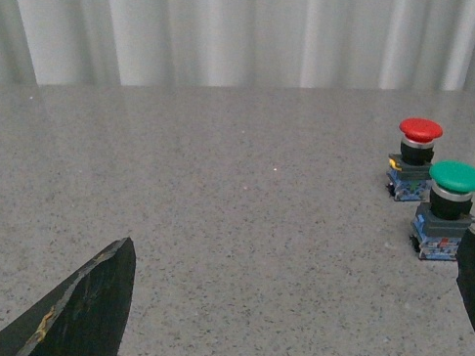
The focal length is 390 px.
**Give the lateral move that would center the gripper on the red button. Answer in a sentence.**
To line the gripper up with the red button, it needs to move 14.3 centimetres to the right.

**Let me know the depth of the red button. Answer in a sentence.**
The estimated depth of the red button from the camera is 35.3 centimetres.

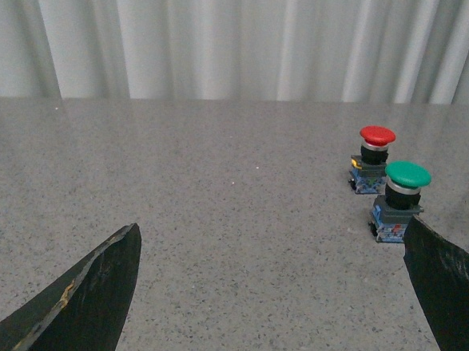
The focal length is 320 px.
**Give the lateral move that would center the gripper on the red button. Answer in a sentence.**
To line the gripper up with the red button, it needs to move 14.5 centimetres to the right.

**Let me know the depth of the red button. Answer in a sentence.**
The estimated depth of the red button from the camera is 34.9 centimetres.

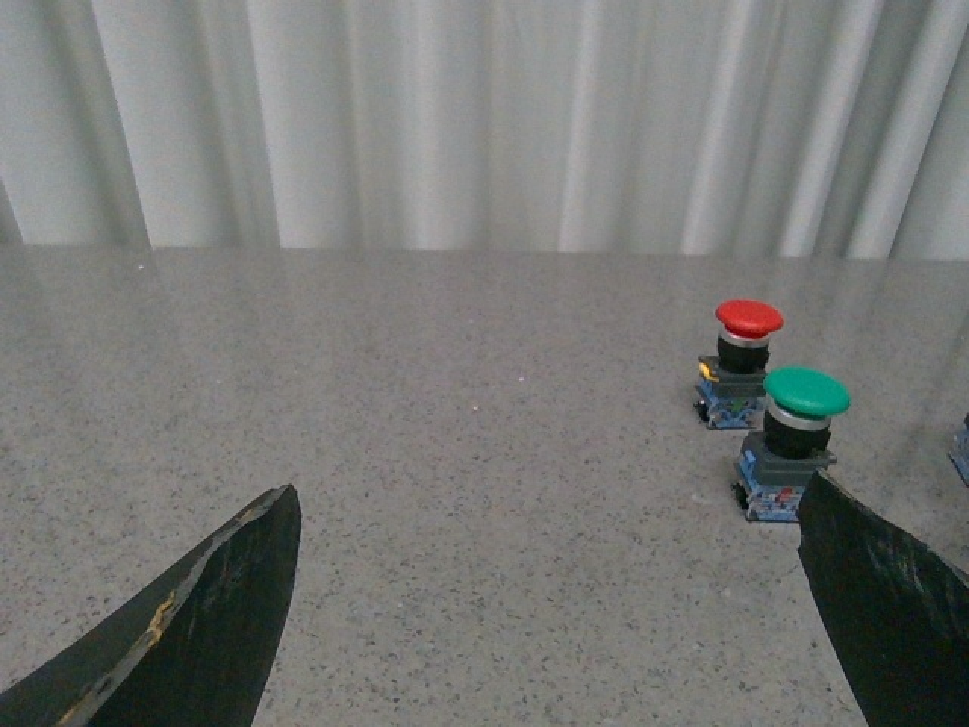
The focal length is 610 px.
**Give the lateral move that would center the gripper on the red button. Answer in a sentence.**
To line the gripper up with the red button, it needs to move 14.4 centimetres to the right.

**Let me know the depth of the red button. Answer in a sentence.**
The estimated depth of the red button from the camera is 35.0 centimetres.

